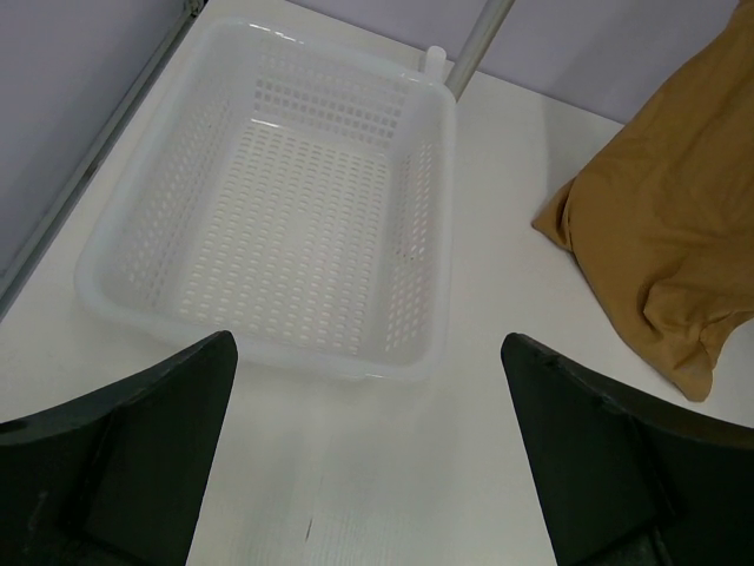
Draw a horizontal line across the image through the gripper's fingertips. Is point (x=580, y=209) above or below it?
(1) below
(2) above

(2)

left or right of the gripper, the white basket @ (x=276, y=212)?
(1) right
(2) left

(2)

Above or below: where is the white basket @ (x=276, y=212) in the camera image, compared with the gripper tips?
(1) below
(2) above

(2)

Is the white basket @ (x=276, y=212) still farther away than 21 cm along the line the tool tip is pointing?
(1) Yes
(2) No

(1)

